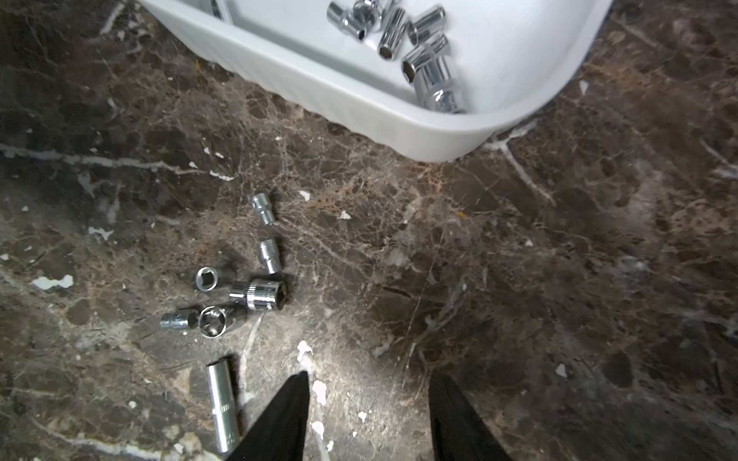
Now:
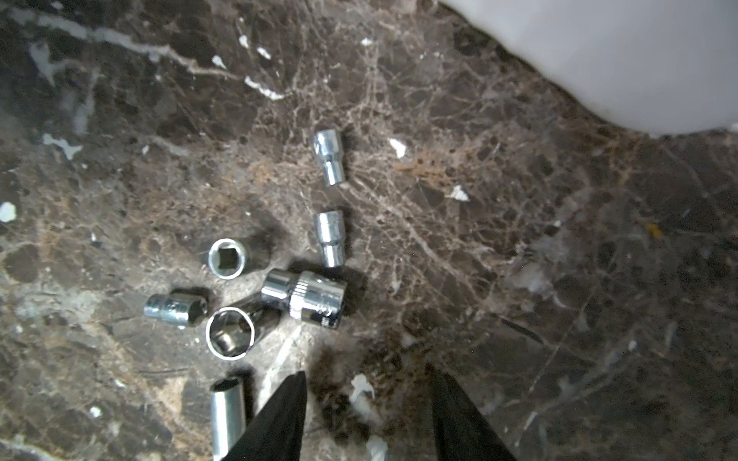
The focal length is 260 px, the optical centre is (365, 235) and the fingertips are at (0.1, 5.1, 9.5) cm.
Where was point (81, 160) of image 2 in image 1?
[113, 239]
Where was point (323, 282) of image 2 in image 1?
[266, 283]
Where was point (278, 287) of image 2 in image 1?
[239, 291]
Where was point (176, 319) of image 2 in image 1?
[181, 325]
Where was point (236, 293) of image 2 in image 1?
[217, 304]
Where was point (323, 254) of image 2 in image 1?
[267, 267]
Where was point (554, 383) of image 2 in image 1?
[423, 321]
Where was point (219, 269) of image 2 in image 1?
[202, 286]
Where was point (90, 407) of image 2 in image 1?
[129, 401]
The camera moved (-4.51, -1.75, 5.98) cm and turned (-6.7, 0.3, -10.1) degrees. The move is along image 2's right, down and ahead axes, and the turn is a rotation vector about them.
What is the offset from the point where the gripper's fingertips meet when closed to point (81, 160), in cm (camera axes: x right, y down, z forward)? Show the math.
Same point in image 1: (113, 239)
Lens distortion: small
With the camera's turn undone = (113, 239) rotated by (6.7, -0.3, 10.1) degrees = (112, 163)
Disparity in x = 112 - 81 = 31 px
Pixels from centre = 112 - 365 = -253 px
Depth = (focal length * move right - pixels from centre * move ahead) / disparity = (260 * (-4.51) - (-253) * 5.98) / 31 = (-1172.6 - (-1512.94)) / 31 = 340.34 / 31 = 11.0 cm
Right of the camera ≈ -12.1 cm
Down from the camera ≈ -3.0 cm
From the fingertips = (right, down, depth) - fingertips = (-12.1, -3.0, 11.0) - (0.1, 5.1, 9.5) = (-12.2, -8.1, 1.5) cm
Is that point where the fingertips would close? no
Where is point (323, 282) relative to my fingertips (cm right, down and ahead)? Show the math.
Same point in image 1: (266, 283)
Lens distortion: small
With the camera's turn undone = (266, 283) rotated by (6.7, -0.3, 10.1) degrees = (261, 234)
Disparity in x = 261 - 323 = -62 px
Pixels from centre = 261 - 365 = -104 px
Depth = (focal length * move right - pixels from centre * move ahead) / disparity = (260 * (-4.51) - (-104) * 5.98) / (-62) = (-1172.6 - (-621.92)) / (-62) = -550.68 / (-62) = 8.9 cm
Right of the camera = (x - centre x) * depth / focal length = (323 - 365) * 8.9 / 260 = -1.4 cm
Down from the camera = (y - centre y) * depth / focal length = (282 - 235) * 8.9 / 260 = 1.6 cm
From the fingertips = (right, down, depth) - fingertips = (-1.4, 1.6, 8.9) - (0.1, 5.1, 9.5) = (-1.5, -3.5, -0.6) cm
Is that point where the fingertips would close? no
